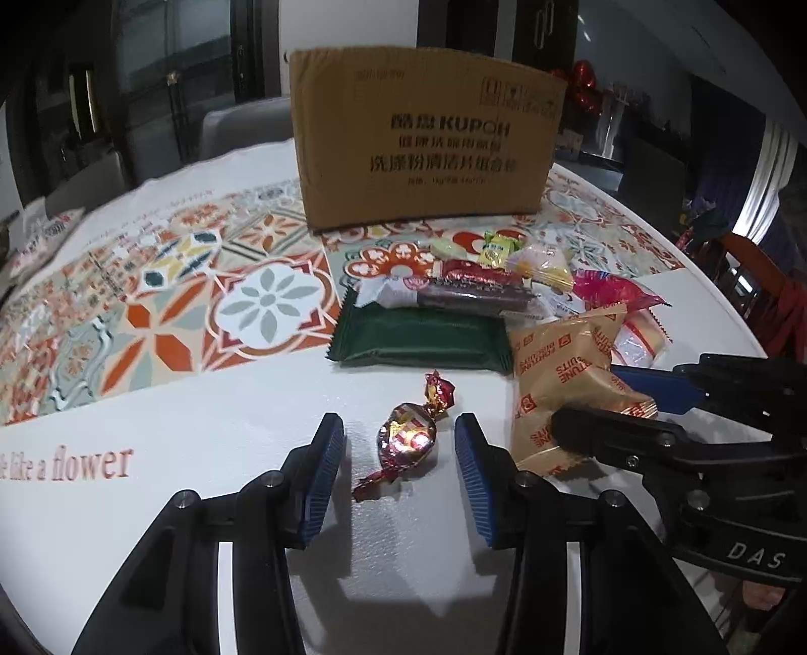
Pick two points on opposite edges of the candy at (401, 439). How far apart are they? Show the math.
Real size: about 2.0 cm
Endpoints: (382, 426), (425, 456)
Size in the image = sqrt((425 - 382)^2 + (456 - 426)^2) = 52 px
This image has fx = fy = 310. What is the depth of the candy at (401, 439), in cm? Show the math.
Distance = focal length * real size / size in the image = 310 * 2.0 / 52 = 11.9 cm
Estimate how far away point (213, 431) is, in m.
0.126
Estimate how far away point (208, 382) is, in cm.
14.3
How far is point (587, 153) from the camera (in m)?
2.177
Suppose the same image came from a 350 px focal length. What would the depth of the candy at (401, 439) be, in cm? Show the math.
Distance = focal length * real size / size in the image = 350 * 2.0 / 52 = 13.5 cm
